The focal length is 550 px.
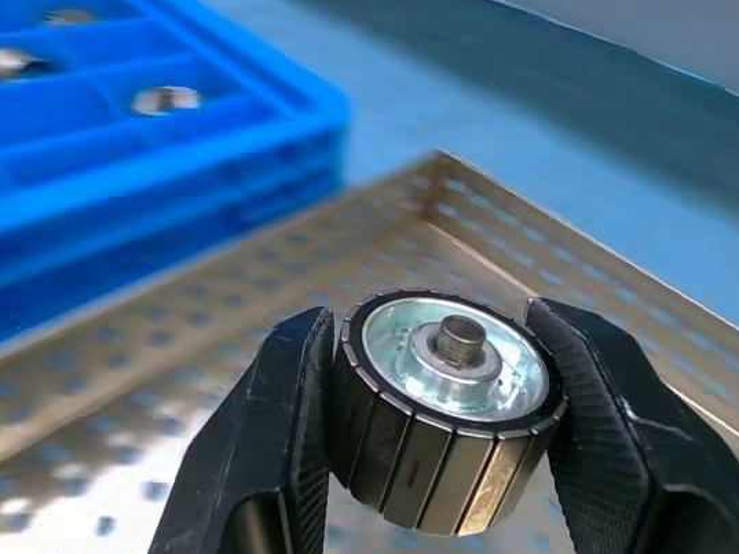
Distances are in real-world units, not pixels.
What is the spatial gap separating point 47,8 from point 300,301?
246 millimetres

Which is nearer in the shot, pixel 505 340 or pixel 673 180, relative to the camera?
pixel 505 340

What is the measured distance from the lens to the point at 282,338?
8.2 cm

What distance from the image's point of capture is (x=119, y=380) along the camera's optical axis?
176 millimetres

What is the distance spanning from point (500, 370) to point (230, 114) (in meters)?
0.216

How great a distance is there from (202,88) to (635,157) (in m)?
0.282

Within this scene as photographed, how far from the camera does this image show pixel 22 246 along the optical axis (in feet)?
0.503

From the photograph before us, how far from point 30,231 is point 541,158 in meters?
0.289

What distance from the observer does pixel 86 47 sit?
28.6cm

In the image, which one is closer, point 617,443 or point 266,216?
point 617,443

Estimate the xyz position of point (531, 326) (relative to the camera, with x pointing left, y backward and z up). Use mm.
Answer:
(-28, -95, -9)

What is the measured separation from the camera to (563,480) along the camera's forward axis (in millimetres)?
81

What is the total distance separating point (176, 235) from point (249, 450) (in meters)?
0.147

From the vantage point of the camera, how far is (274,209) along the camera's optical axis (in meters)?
0.220

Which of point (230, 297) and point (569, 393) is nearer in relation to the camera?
point (569, 393)

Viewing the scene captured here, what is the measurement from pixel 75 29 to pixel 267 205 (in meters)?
0.168

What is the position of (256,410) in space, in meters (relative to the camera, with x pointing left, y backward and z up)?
(0.014, -0.067, -0.016)

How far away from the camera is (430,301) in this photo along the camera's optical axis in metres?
0.090

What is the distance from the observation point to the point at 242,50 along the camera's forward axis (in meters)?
0.260

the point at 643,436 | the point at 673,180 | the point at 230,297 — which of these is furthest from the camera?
the point at 673,180

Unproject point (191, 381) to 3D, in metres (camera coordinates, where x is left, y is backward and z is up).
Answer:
(0.062, -0.189, -0.037)

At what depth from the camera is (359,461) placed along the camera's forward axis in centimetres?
7.9

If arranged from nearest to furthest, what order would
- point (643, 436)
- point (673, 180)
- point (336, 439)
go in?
point (643, 436) → point (336, 439) → point (673, 180)
